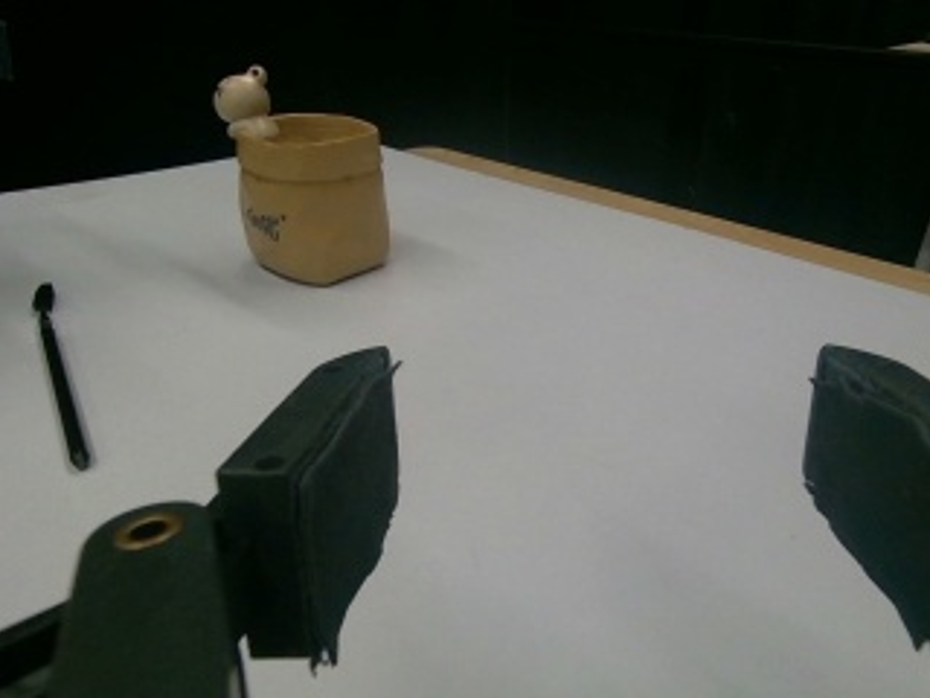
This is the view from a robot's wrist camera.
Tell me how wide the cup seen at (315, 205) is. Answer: Approx. 3.0 in
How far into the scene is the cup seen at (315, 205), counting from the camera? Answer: Approx. 12.8 in
